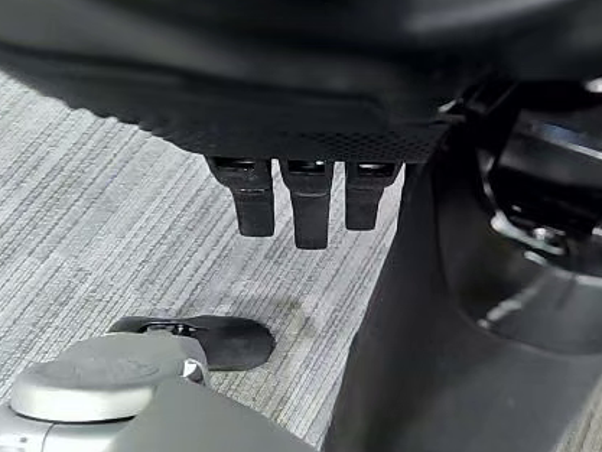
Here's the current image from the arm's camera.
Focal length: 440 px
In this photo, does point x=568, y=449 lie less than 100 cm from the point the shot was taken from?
yes
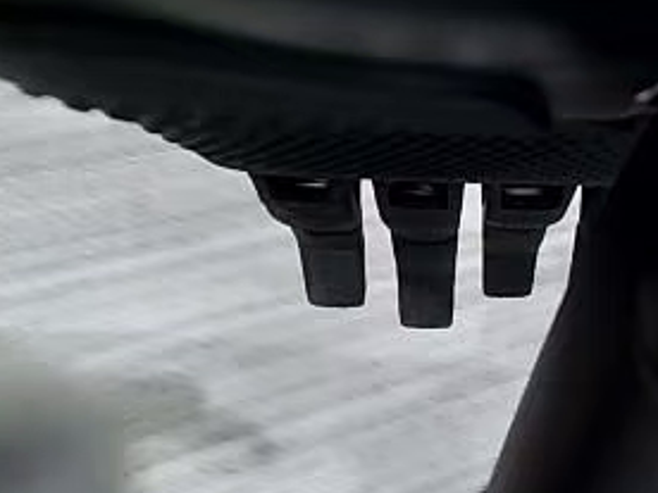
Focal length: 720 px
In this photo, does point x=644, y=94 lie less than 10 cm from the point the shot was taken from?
yes
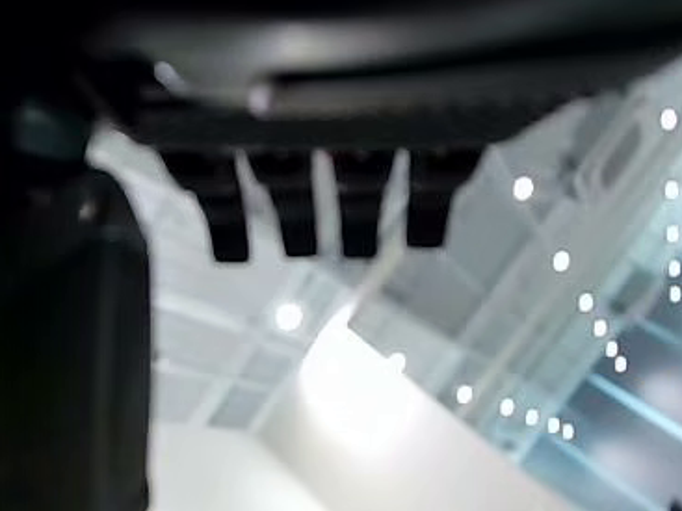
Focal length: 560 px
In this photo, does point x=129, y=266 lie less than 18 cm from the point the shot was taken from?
yes
